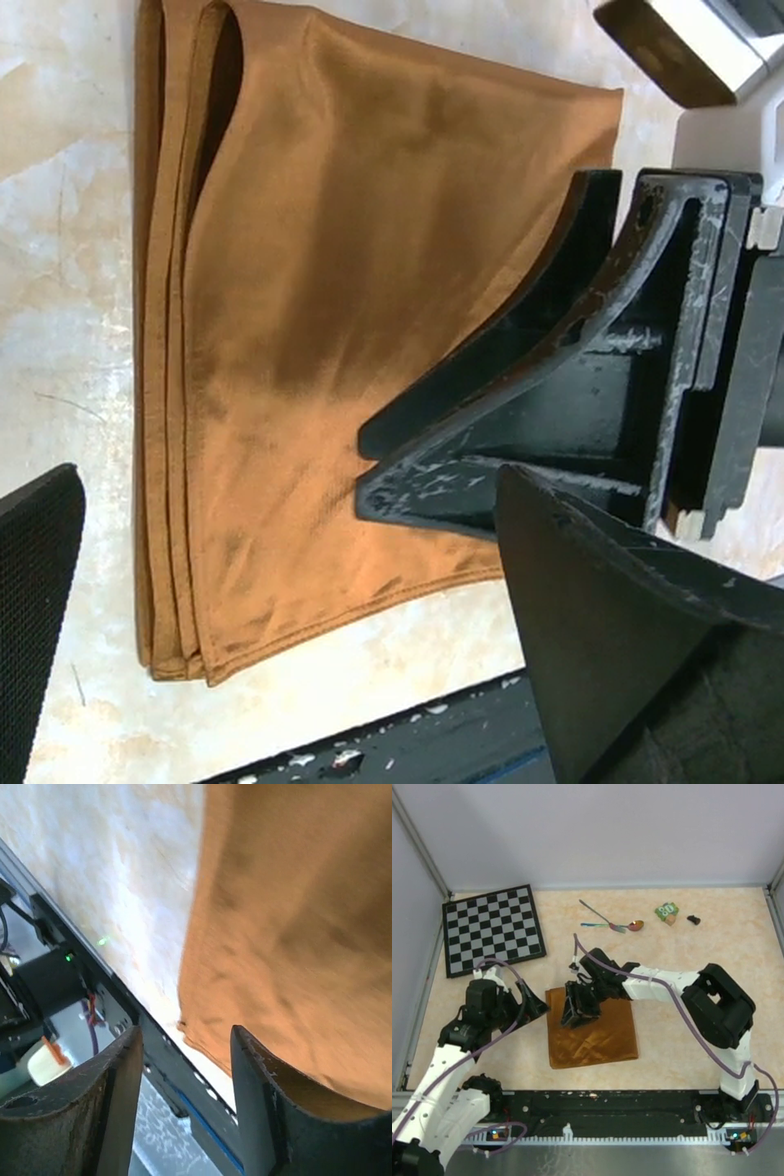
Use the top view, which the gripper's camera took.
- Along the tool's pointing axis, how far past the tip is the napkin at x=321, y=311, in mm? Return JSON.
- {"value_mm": 121}
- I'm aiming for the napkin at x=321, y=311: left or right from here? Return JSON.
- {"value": "right"}
